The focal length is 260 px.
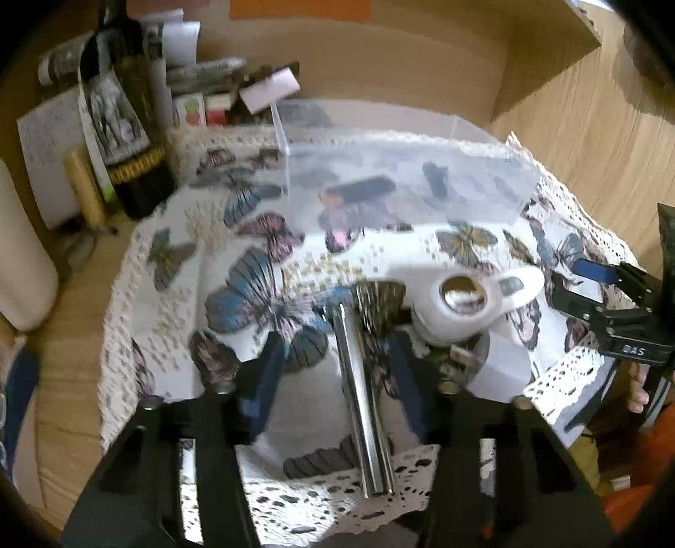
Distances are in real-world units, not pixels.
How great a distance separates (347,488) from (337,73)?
0.472m

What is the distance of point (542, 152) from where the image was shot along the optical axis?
33.1cm

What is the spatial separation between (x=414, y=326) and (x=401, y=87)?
417 millimetres

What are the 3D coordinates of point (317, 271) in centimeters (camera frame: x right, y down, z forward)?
(-1.3, -0.1, 17.4)

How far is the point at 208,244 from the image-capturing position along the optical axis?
18.2 centimetres

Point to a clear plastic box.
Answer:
[405, 156]

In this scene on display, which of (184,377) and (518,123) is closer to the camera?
(184,377)

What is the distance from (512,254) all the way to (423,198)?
11.2cm

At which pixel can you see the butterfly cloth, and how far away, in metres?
[253, 287], 0.161 metres

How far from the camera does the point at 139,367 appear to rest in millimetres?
111

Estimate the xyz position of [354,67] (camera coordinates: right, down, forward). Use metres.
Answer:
(0.028, -0.325, 0.316)

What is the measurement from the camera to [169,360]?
0.115m

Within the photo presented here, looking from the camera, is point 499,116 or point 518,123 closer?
point 518,123

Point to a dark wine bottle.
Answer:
(127, 118)

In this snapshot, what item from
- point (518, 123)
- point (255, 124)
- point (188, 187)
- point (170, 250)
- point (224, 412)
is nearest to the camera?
point (224, 412)

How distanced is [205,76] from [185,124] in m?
0.061

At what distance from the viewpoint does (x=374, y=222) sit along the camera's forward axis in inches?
8.16

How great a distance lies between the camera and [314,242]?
19.4cm

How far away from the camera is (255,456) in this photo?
9.4 cm

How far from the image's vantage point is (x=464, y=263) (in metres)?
0.197

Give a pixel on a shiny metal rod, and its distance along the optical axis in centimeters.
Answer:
(363, 392), 11.3 centimeters
